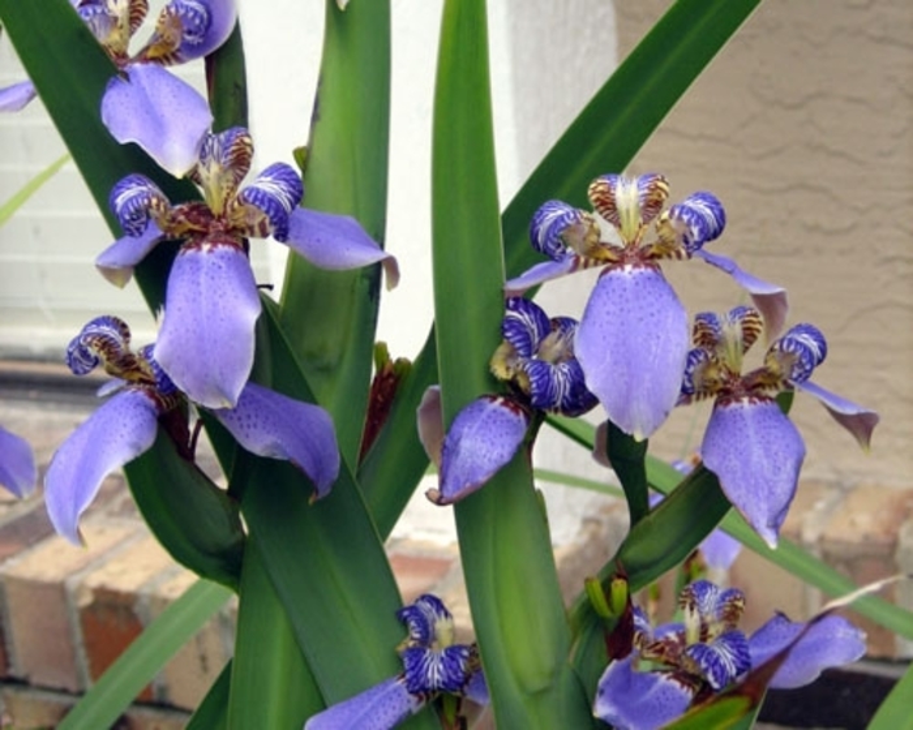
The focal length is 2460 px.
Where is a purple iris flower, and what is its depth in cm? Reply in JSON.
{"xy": [223, 260], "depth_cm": 66.5}
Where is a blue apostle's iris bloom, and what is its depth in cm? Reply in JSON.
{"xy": [167, 406], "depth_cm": 69.9}
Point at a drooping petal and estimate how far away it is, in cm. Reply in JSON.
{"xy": [634, 347], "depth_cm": 64.2}
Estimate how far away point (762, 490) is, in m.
0.668
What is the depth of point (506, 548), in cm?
69.4
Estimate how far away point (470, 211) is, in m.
0.686
